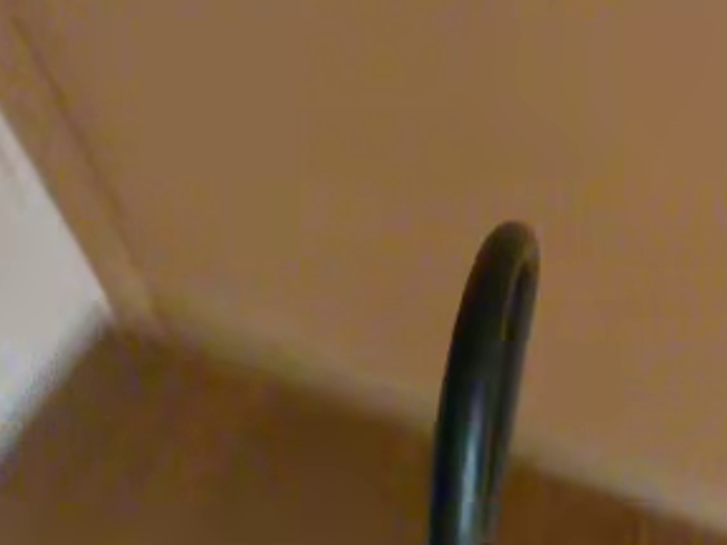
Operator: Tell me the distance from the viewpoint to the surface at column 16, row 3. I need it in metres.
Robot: About 0.416m
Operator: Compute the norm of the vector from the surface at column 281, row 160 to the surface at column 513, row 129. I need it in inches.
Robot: About 5.2in
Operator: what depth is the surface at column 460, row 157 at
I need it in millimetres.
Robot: About 352mm
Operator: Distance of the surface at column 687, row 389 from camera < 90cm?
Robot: Yes
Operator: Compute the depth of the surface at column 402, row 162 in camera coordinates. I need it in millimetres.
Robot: About 373mm
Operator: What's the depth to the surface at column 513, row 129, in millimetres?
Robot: About 325mm
